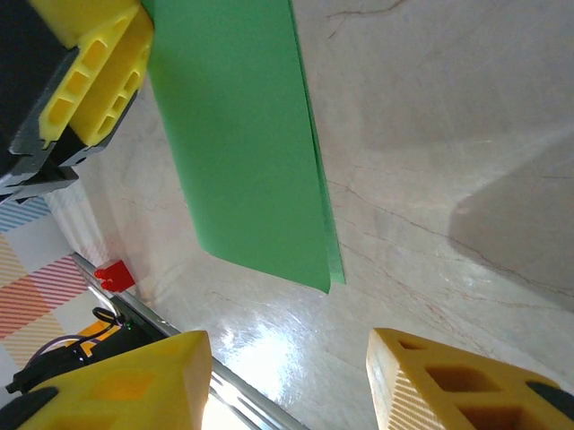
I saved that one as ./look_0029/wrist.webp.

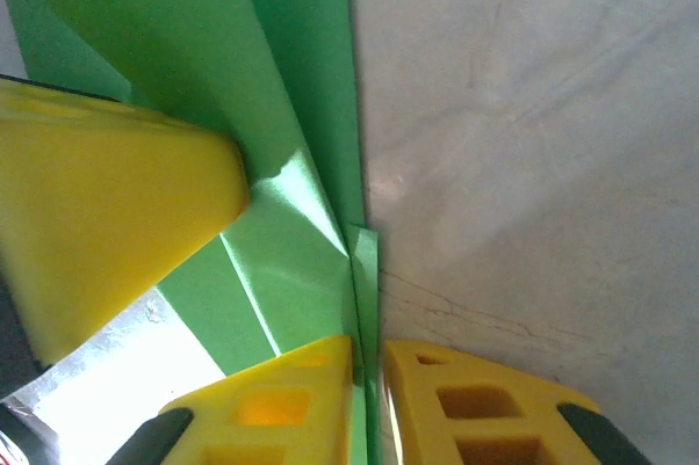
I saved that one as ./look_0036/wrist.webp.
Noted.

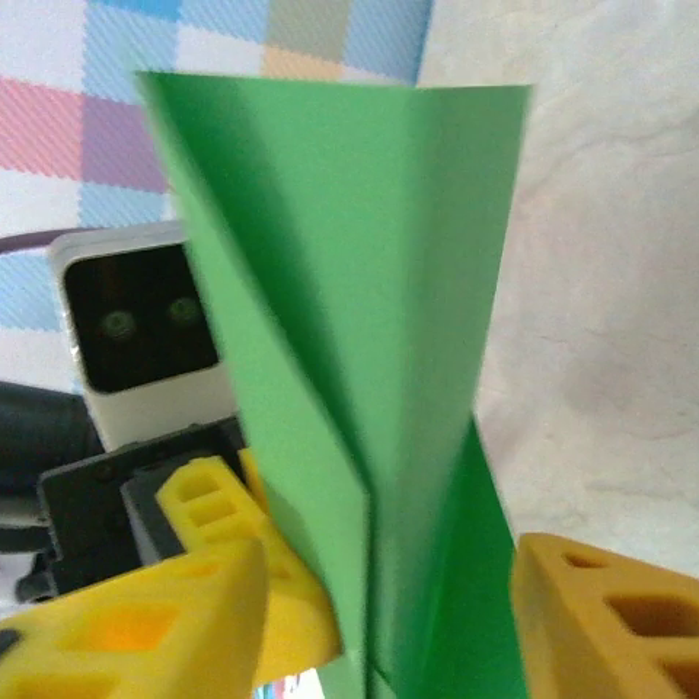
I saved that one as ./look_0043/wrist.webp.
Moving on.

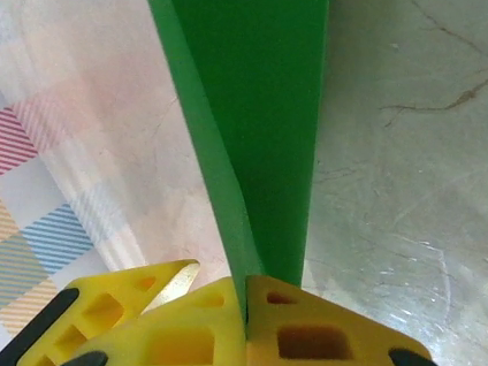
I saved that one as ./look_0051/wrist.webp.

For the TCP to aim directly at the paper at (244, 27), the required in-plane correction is 0.0 in left and 1.9 in up.
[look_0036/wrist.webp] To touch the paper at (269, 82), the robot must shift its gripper 0.7 in left, 2.1 in up and 0.3 in forward.
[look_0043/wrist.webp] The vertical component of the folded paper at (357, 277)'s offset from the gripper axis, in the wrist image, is 1.9 in up.
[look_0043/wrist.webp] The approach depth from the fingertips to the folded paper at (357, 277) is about 0.2 in.
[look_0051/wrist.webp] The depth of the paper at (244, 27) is 4.1 in.
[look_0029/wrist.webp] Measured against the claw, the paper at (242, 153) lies left.
